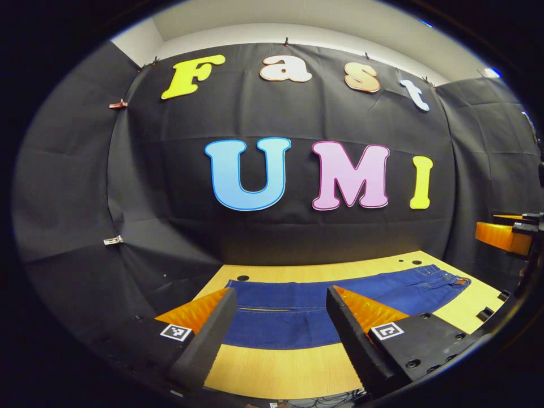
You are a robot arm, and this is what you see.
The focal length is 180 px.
Is the spot at pixel (280, 115) less than 1200 millimetres away from where the picture was taken? Answer yes or no.
Yes.
how far away is the spot at pixel (265, 335) from the camera in this shot
(Unit: millimeters) Use a full sentence.
Looking through the camera, the spot at pixel (265, 335) is about 366 millimetres away.
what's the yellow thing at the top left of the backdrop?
a letter f
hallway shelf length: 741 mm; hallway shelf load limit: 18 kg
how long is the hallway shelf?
741 mm
How far is the spot at pixel (190, 180) from me, looking through this camera in millimeters? Use a full sentence.
The spot at pixel (190, 180) appears at a camera distance of 700 millimetres.
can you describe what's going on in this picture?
a gripper with two black and orange fingers is reaching over a wooden table with a pair of blue jeans laid out on it. behind the table hangs a black cloth backdrop with big colorful letters spelling "fast umi". the view is round and curved, like it's shot through a fisheye lens.
